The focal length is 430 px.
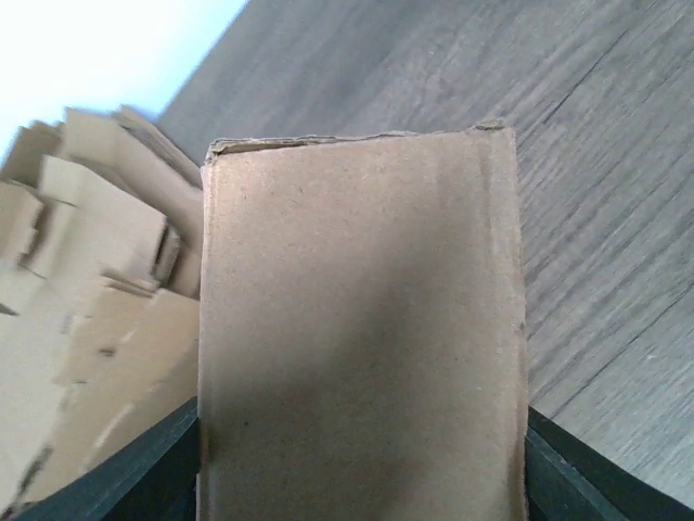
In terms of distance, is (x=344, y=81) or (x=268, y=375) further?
(x=344, y=81)

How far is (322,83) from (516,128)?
19.1cm

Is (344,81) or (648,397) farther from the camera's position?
(344,81)

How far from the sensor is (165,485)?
6.6cm

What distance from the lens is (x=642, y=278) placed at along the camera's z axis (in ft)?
0.72

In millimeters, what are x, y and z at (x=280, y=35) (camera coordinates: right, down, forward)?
(-76, -243, 448)

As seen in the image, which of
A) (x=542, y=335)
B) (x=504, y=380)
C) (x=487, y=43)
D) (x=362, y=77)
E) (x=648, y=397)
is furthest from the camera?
(x=362, y=77)

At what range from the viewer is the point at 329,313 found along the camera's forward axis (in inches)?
3.19

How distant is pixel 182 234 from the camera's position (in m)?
0.38

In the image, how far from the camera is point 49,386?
1.333 feet

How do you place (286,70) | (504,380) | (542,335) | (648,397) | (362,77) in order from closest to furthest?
(504,380)
(648,397)
(542,335)
(362,77)
(286,70)

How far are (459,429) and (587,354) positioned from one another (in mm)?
181

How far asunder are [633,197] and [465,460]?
0.22 metres

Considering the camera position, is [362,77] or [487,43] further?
[362,77]

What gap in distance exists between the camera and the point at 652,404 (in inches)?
8.01

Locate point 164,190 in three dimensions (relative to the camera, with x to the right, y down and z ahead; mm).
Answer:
(-181, -71, 409)

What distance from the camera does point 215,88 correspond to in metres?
0.48

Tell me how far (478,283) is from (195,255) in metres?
0.35

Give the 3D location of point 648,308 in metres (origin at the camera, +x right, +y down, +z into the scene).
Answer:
(0.153, 0.023, 0.215)

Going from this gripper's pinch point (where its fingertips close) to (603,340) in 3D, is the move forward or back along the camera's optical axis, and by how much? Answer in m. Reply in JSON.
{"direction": "forward", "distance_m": 0.126}

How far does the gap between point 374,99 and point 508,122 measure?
4.60 inches

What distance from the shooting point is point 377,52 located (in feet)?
1.21

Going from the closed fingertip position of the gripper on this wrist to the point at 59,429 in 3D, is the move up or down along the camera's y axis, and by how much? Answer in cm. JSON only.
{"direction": "down", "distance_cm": 9.1}

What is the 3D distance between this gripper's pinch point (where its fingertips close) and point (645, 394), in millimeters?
184

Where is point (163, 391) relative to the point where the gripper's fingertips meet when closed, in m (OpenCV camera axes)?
(-0.125, 0.049, 0.183)

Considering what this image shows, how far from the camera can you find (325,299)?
0.08 m

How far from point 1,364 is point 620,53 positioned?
62.8 centimetres
